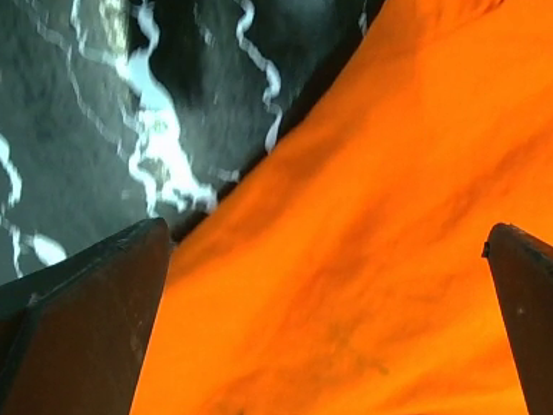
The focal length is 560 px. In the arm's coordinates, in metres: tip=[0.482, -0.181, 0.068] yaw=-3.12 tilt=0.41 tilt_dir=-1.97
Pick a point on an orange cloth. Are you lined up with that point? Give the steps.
Orange cloth: pixel (330, 351)
Going straight down, the gripper lands at: (310, 159)
Error right in the picture ≈ 0.005 m
Error up in the picture ≈ -0.079 m
Picture right, in the arm's axes = (cos(yaw), sin(yaw)) = (cos(-3.12), sin(-3.12)) = (-1.000, -0.022)
Picture up, in the arm's axes = (-sin(yaw), cos(yaw)) = (0.022, -1.000)
Move = error right × picture right + error up × picture up = 0.005 × (-1.000, -0.022) + (-0.079) × (0.022, -1.000) = (-0.007, 0.079) m
New position = tip + move = (0.482, -0.181) + (-0.007, 0.079) = (0.475, -0.102) m
Length of the move = √((-0.007)² + 0.079²) = 0.079 m
Lined up (within 0.02 m)? 0.079 ≥ 0.02, so no
